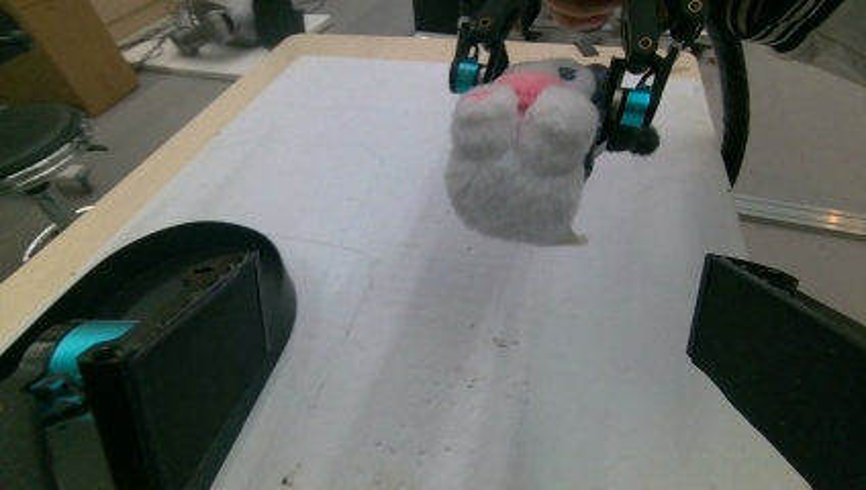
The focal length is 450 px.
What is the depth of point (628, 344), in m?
0.279
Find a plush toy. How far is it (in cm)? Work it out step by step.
Pixel: (527, 121)
Edges: (466, 92), (582, 182)
Apparent size = √((582 − 466)² + (182 − 92)²) = 147 px
Real size ≈ 4.7 cm
Depth = focal length × real size ÷ apparent size = 450 × 4.7 ÷ 147 = 14.4 cm
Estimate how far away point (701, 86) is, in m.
0.479
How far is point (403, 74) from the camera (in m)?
0.544
